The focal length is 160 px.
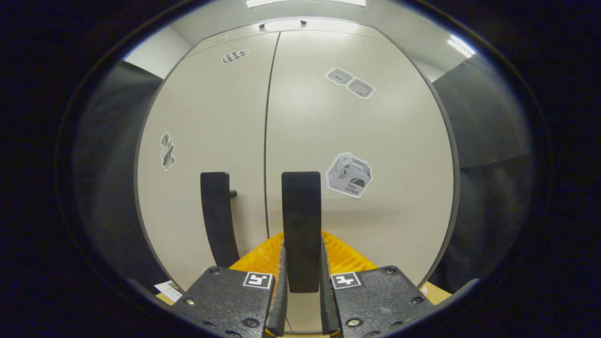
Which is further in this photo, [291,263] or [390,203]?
[390,203]

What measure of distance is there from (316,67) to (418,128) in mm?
151

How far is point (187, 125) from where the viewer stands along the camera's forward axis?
0.507ft

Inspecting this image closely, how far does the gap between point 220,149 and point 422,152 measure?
22.9 centimetres

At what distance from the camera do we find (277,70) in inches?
6.11

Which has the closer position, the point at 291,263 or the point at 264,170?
the point at 291,263

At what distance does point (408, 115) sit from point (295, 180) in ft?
0.521

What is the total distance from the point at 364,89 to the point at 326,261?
192 millimetres

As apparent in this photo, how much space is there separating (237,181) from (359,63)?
0.764ft

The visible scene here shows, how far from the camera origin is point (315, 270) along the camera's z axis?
0.322 ft

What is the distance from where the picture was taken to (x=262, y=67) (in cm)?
16.0

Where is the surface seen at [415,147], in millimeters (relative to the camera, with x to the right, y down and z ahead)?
(129, -28, 135)

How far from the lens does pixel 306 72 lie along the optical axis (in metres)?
0.152

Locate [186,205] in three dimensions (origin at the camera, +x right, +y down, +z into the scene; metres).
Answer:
(-0.143, 0.049, 0.146)

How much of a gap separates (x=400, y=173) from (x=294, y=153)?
0.111 meters

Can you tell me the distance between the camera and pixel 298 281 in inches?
3.89

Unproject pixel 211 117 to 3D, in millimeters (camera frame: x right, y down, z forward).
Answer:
(-109, -72, 155)

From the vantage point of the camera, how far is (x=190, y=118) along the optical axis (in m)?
0.155

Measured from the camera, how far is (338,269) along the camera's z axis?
7.0cm

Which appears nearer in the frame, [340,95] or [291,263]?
[291,263]

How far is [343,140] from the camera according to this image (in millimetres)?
140
